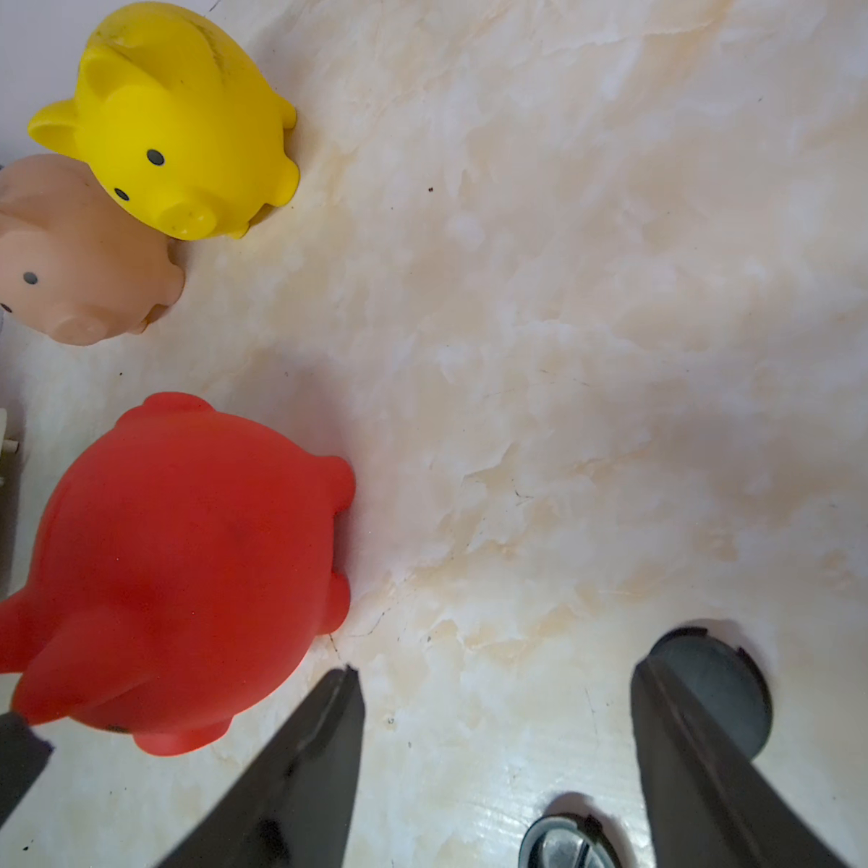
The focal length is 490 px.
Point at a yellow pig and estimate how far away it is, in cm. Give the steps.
Location: (173, 118)
Endpoints: (122, 206), (242, 50)
Size in pixels = √((242 − 122)² + (206 − 50)²) = 197 px
Physical size ≈ 10.5 cm
Depth = focal length × physical size ÷ size in pixels = 490 × 10.5 ÷ 197 = 26.1 cm
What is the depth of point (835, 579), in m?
0.138
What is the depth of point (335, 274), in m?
0.279
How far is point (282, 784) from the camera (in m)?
0.065
